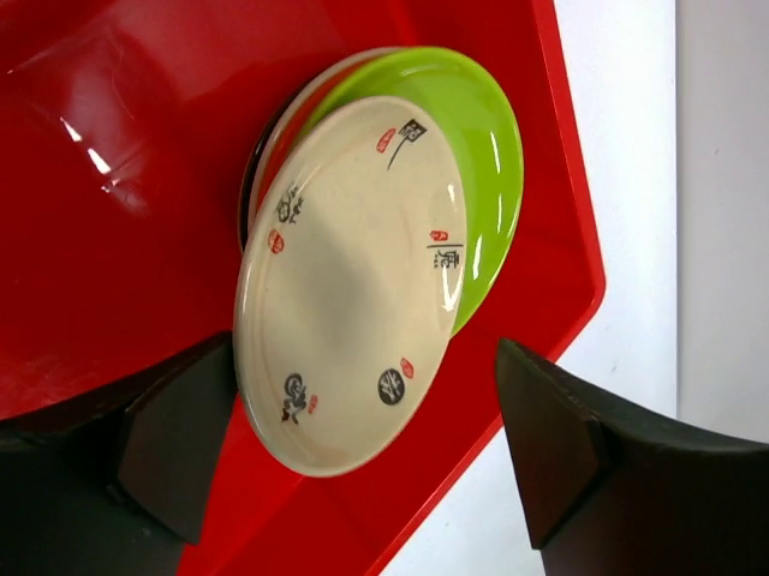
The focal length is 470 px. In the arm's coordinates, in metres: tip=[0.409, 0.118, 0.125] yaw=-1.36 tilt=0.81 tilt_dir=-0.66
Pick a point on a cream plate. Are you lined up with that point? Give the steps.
Cream plate: pixel (351, 281)
Where the gripper would land if it went straight down: (313, 311)
Offset right in the image ≈ 0.021 m
Offset up in the image ≈ 0.005 m
Image right, in the arm's axes = (cos(yaw), sin(yaw)) = (cos(-1.36), sin(-1.36)) = (0.209, -0.978)
Image up, in the arm's axes = (-sin(yaw), cos(yaw)) = (0.978, 0.209)
Move = offset right · image right + offset up · image up = 0.021 · (0.209, -0.978) + 0.005 · (0.978, 0.209) = (0.009, -0.019) m
Target = tip + move = (0.409, 0.118) + (0.009, -0.019) = (0.418, 0.099) m
Length of the move = √(0.009² + (-0.019)²) = 0.021 m
Lined up (within 0.02 m)? 0.021 ≥ 0.02, so no
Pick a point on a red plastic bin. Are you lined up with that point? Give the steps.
Red plastic bin: pixel (174, 84)
Where the gripper would land if it went straight down: (313, 311)
Offset right in the image ≈ -0.017 m
Offset up in the image ≈ 0.078 m
Image right, in the arm's axes = (cos(yaw), sin(yaw)) = (cos(-1.36), sin(-1.36)) = (0.209, -0.978)
Image up, in the arm's axes = (-sin(yaw), cos(yaw)) = (0.978, 0.209)
Move = offset right · image right + offset up · image up = -0.017 · (0.209, -0.978) + 0.078 · (0.978, 0.209) = (0.073, 0.033) m
Target = tip + move = (0.409, 0.118) + (0.073, 0.033) = (0.482, 0.151) m
Length of the move = √(0.073² + 0.033²) = 0.080 m
Lined up (within 0.02 m)? 0.080 ≥ 0.02, so no
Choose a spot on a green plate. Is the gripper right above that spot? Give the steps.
Green plate: pixel (439, 78)
Where the gripper would land if it went straight down: (313, 311)
Offset right in the image ≈ 0.073 m
Offset up in the image ≈ 0.080 m
Image right, in the arm's axes = (cos(yaw), sin(yaw)) = (cos(-1.36), sin(-1.36)) = (0.209, -0.978)
Image up, in the arm's axes = (-sin(yaw), cos(yaw)) = (0.978, 0.209)
Move = offset right · image right + offset up · image up = 0.073 · (0.209, -0.978) + 0.080 · (0.978, 0.209) = (0.093, -0.055) m
Target = tip + move = (0.409, 0.118) + (0.093, -0.055) = (0.502, 0.063) m
Length of the move = √(0.093² + (-0.055)²) = 0.108 m
Lined up (within 0.02 m)? 0.108 ≥ 0.02, so no
